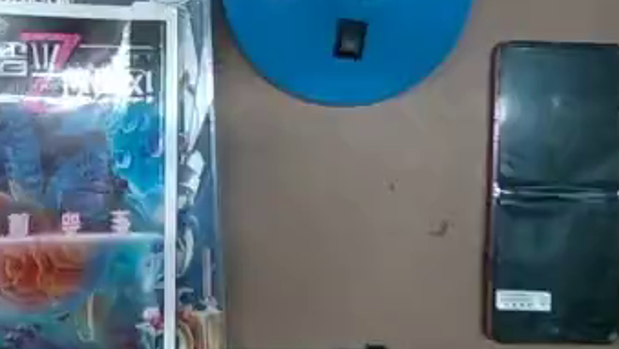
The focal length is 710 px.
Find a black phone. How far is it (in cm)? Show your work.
Position in the image: (556, 225)
Edge pixels: (550, 340), (562, 43)
Apparent span = sqrt((562 - 550)^2 + (340 - 43)^2) = 297 px
Physical span ≈ 16.6 cm
Distance = focal length * physical span / apparent span = 710 * 16.6 / 297 = 39.7 cm
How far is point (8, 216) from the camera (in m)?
0.370
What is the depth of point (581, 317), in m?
0.391
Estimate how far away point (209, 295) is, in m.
0.393
